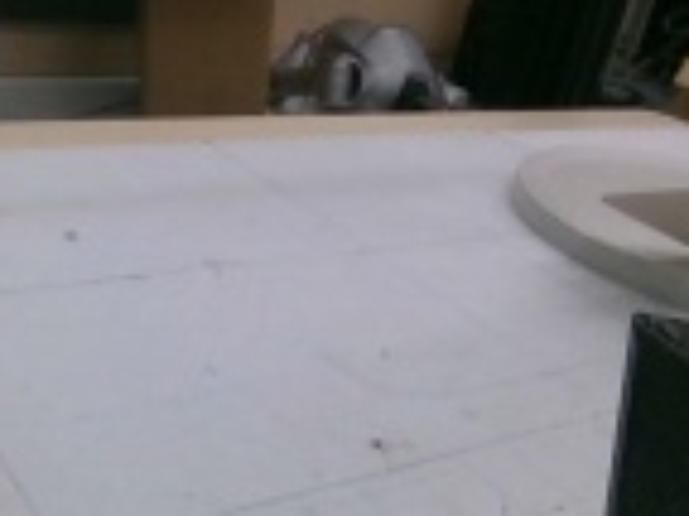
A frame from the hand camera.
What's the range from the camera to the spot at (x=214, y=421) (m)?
Roughly 0.297 meters.
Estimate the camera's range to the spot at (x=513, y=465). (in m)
Looks like 0.313 meters.
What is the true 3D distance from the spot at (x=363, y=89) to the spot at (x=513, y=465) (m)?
It's about 2.520 meters.
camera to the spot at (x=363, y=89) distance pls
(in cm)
Roughly 278.4 centimeters from the viewpoint.
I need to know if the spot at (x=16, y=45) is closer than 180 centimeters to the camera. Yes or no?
no
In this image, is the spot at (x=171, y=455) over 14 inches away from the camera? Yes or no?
no
